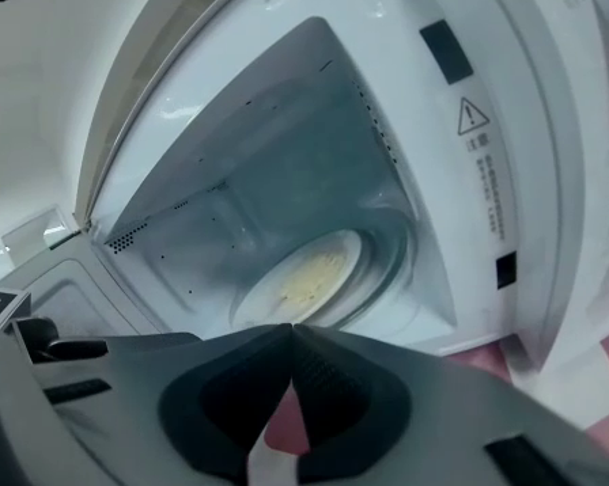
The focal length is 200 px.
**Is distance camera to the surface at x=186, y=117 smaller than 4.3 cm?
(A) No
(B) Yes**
A

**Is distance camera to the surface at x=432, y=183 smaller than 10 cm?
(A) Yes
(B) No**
A

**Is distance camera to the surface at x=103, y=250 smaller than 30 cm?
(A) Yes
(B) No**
A

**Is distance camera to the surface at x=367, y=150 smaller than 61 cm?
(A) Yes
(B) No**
A

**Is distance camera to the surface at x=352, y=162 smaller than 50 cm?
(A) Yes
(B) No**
A

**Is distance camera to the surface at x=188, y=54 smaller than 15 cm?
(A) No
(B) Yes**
B

